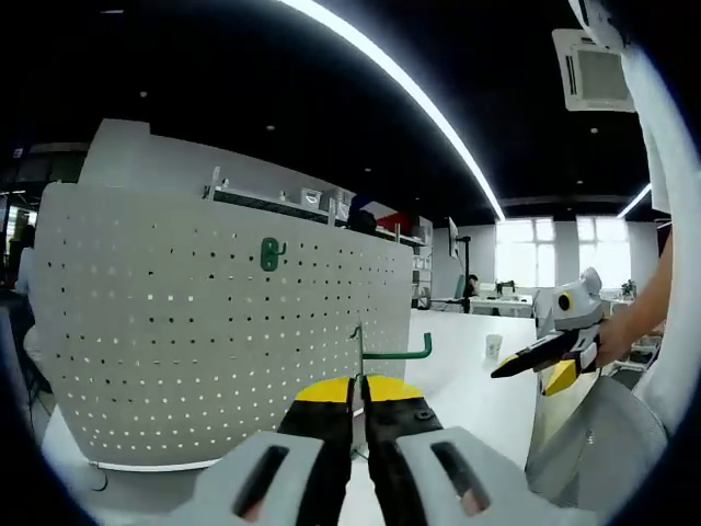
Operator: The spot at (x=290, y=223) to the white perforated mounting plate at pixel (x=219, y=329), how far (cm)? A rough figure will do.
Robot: It's about 17 centimeters.
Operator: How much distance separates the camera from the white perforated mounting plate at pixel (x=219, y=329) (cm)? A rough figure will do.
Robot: About 24 centimeters from the camera.
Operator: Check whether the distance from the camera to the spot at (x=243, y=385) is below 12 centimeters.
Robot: No.
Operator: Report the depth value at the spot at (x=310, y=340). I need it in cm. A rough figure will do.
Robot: Roughly 34 centimeters from the viewpoint.
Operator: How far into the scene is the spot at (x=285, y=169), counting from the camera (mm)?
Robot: It's roughly 3007 millimeters from the lens.
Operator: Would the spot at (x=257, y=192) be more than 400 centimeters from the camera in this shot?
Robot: No.
